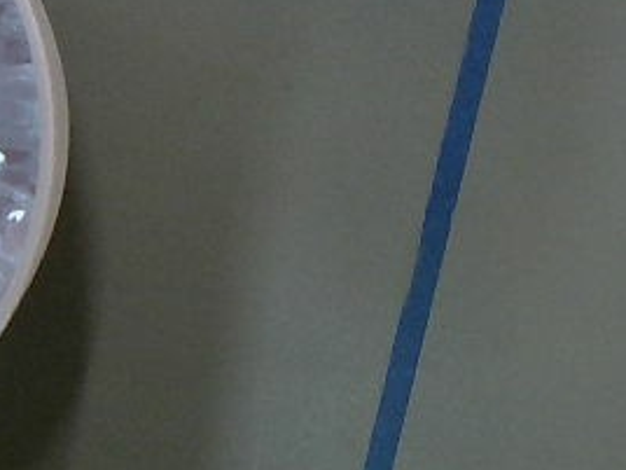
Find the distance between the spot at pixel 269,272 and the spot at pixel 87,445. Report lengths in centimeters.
Close to 8.9 cm.
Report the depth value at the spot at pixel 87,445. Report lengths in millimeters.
404 mm from the camera.
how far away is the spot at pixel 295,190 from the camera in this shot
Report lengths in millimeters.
384 mm, roughly.
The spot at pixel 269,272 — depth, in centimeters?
I'd estimate 38.9 cm.
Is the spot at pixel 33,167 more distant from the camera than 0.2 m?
yes
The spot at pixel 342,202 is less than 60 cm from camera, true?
yes
